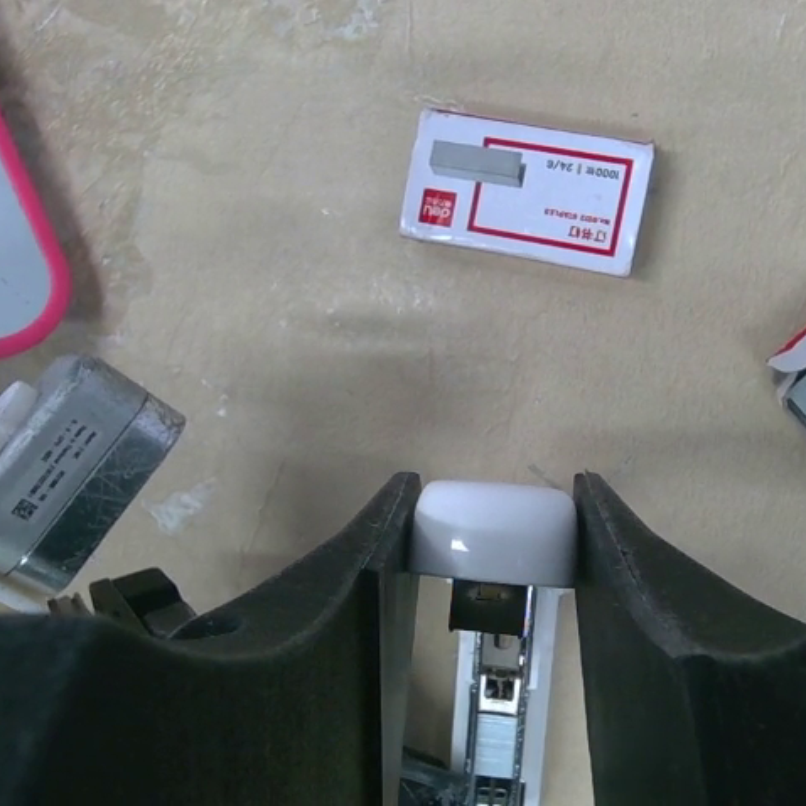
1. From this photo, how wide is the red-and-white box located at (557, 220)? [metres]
roughly 0.036 metres
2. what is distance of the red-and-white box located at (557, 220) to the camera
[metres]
roughly 0.206 metres
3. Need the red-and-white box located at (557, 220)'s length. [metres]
roughly 0.067 metres
